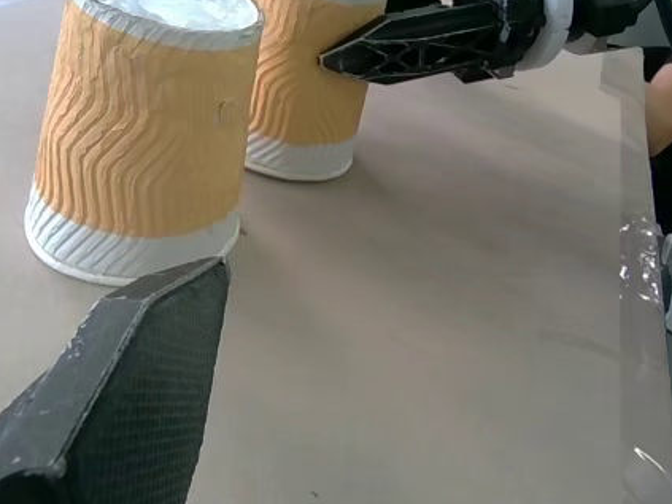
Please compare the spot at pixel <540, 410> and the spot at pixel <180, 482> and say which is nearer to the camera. That would be the spot at pixel <180, 482>.
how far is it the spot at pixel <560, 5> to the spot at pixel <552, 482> Just about 19.0 centimeters.
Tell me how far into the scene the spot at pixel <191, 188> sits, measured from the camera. Close to 20.2 centimeters.
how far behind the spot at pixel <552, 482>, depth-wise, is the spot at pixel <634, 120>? The spot at pixel <634, 120> is farther by 27.9 centimeters.
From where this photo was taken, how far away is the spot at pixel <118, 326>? The depth is 7.2 centimeters.
